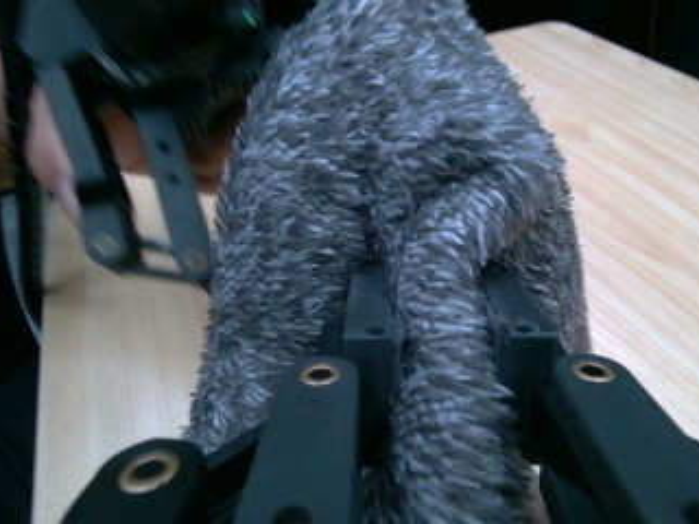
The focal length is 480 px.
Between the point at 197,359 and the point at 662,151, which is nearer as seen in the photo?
the point at 197,359

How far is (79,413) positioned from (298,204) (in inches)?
8.34

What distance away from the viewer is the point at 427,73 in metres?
0.092

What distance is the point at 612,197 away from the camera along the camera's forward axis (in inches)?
12.93

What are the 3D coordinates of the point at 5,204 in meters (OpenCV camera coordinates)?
(-0.266, -0.045, 0.390)

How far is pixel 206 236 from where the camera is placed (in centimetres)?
13.0

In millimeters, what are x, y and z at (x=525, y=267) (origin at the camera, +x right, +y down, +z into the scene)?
(37, 1, 96)

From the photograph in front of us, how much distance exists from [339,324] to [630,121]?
0.424 metres

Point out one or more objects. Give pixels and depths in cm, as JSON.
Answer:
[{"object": "cloth", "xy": [409, 219], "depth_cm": 9.1}]

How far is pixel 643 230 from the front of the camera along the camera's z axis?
30.1 centimetres

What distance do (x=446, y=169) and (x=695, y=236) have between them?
29.3 centimetres

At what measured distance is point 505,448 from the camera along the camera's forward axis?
7.3 centimetres

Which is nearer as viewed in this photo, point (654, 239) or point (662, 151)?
point (654, 239)

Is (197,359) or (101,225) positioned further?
(197,359)

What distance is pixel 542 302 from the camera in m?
0.098

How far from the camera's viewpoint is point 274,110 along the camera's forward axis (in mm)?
95

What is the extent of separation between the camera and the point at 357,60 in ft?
0.306

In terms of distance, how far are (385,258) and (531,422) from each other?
4.0cm
